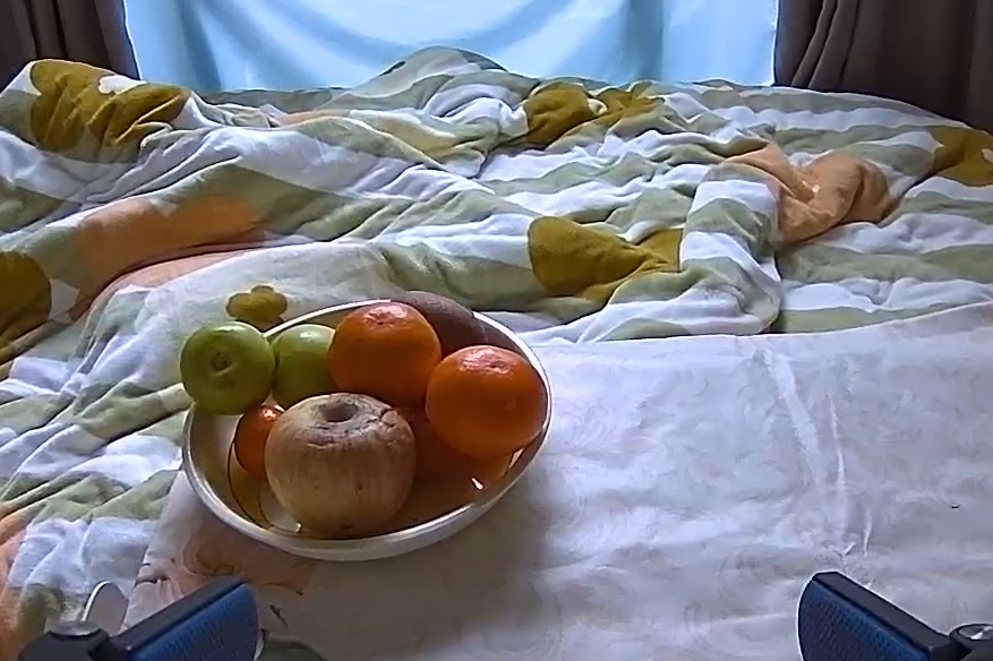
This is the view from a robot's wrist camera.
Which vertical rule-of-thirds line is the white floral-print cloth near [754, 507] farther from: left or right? left
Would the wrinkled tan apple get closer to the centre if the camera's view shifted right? no
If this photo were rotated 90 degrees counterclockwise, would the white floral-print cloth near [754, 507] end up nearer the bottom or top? top
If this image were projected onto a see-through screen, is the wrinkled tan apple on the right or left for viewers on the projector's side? left
